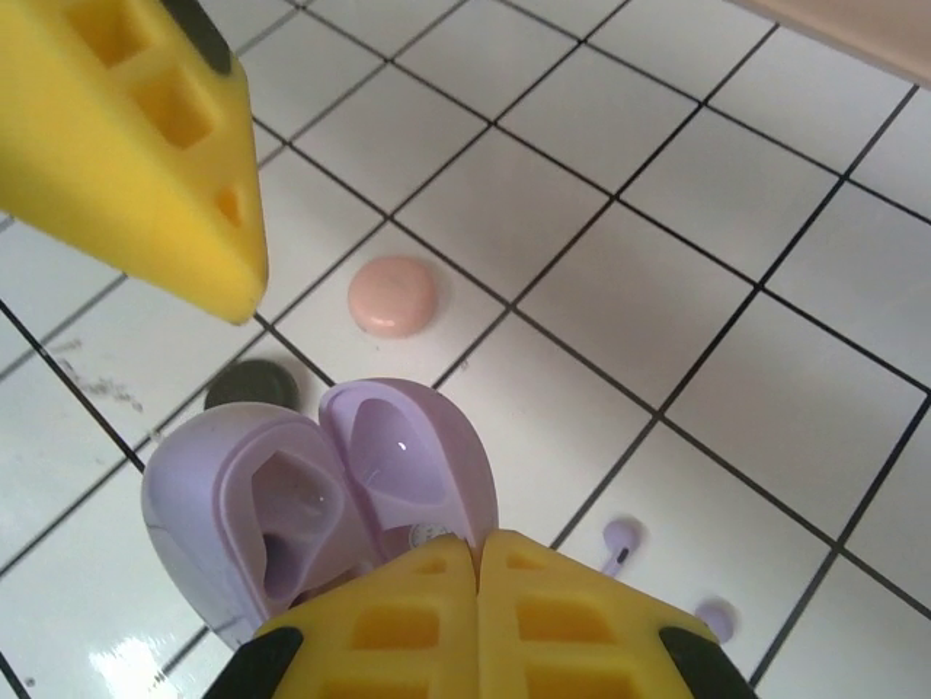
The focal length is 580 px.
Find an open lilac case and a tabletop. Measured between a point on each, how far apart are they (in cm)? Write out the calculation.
Open lilac case: at (291, 510), depth ≈ 8.1 cm
Tabletop: at (655, 291), depth ≈ 32.7 cm
Gap across the image ≈ 14.5 cm
Depth gap = 32.7 - 8.1 = 24.6 cm
Distance = sqrt(gap across the image^2 + depth gap^2) = sqrt(14.5^2 + 24.6^2) = 28.6 cm
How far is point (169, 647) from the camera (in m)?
0.268
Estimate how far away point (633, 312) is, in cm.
32.3
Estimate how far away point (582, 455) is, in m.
0.293
